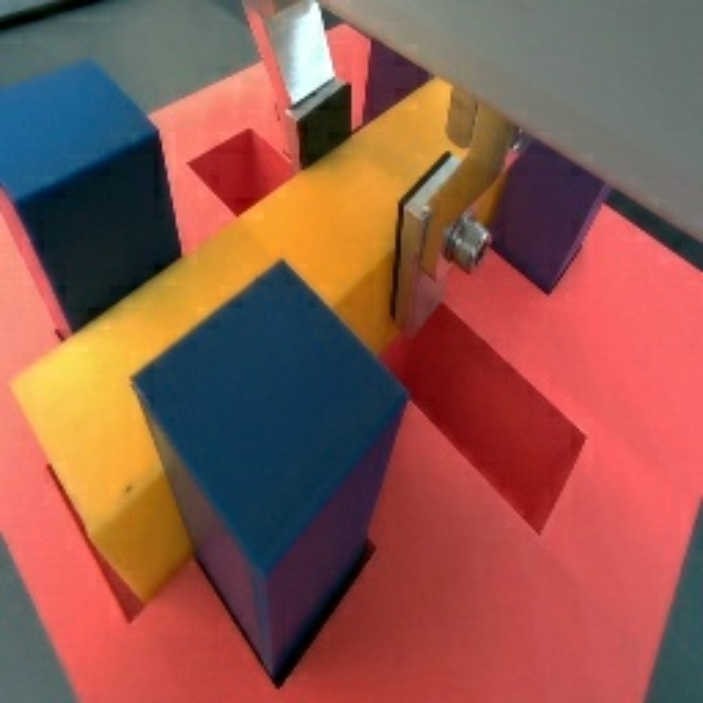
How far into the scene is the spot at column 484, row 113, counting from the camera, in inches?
4
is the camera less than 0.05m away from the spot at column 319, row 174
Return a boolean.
False
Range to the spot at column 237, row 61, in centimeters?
32
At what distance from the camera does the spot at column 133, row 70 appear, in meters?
0.30
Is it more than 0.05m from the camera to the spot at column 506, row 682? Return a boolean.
True
